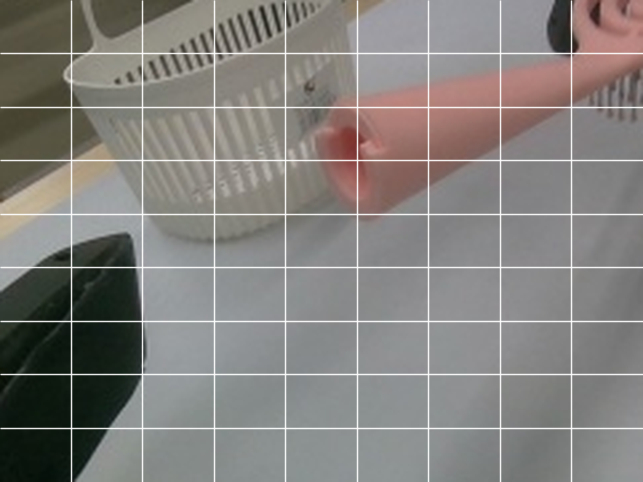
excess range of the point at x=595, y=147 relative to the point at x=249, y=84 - 4 cm
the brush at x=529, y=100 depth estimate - 15 cm
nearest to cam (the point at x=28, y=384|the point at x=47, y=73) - the point at x=28, y=384
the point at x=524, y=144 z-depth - 33 cm
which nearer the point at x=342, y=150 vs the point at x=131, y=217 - the point at x=342, y=150
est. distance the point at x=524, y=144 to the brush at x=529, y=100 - 19 cm
